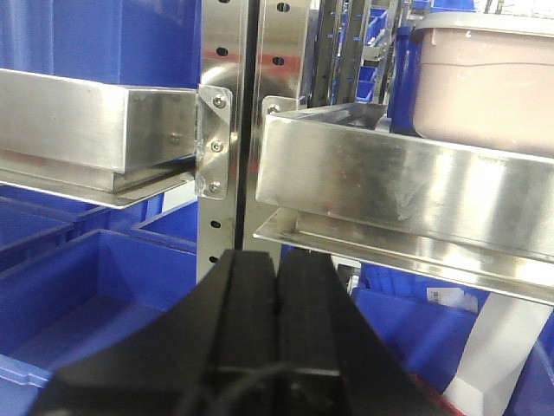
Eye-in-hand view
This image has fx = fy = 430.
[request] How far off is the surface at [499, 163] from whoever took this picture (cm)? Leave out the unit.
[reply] 28.8
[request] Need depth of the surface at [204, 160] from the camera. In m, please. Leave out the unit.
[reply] 0.472
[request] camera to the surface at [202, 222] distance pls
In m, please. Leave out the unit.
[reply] 0.511
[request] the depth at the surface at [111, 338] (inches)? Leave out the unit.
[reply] 35.8
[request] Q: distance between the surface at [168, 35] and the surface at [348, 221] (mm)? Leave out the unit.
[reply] 370
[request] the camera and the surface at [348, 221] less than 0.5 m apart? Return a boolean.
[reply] true
